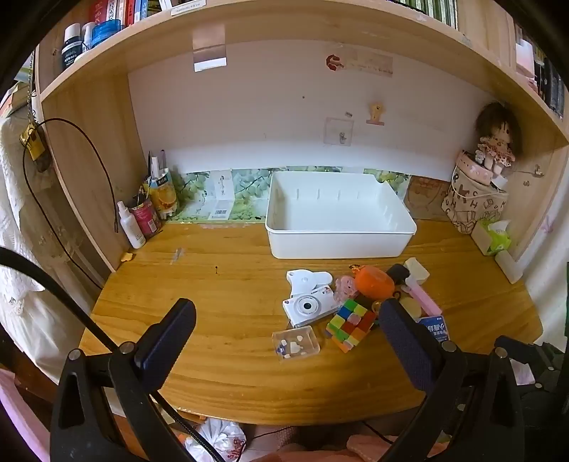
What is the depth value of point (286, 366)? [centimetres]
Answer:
It's roughly 29.1 cm from the lens.
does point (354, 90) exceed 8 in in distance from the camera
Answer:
yes
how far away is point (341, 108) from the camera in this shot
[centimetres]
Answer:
That's 44.7 cm.
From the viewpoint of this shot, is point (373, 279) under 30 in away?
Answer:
yes
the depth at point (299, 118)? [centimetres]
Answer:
It's 47.1 cm away.
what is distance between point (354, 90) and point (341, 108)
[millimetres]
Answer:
It's about 59 mm.
